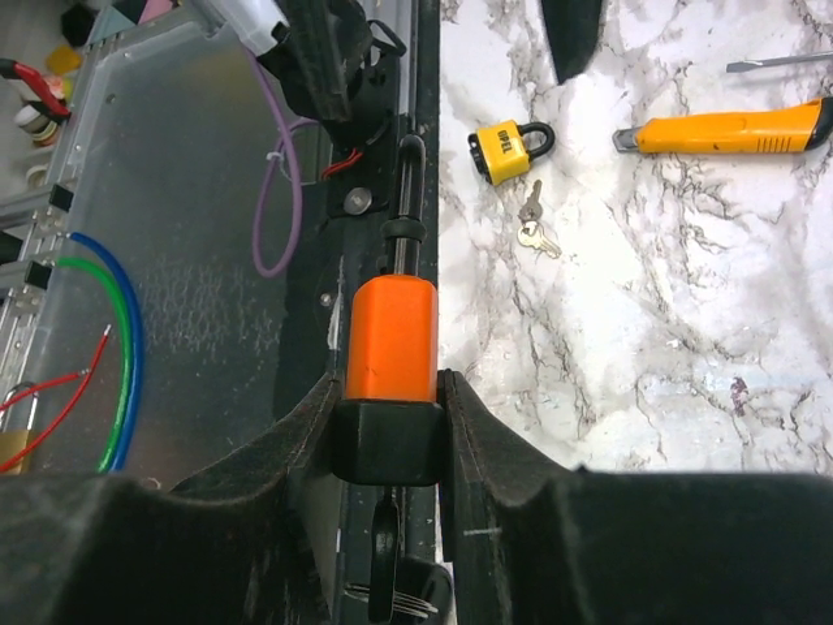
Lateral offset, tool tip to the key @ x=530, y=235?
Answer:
Right 9.7 centimeters.
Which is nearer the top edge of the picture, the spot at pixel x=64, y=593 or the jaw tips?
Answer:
The jaw tips.
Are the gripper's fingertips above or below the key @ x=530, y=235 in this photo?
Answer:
Below.
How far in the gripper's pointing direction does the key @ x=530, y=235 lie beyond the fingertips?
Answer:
23.9 centimeters.
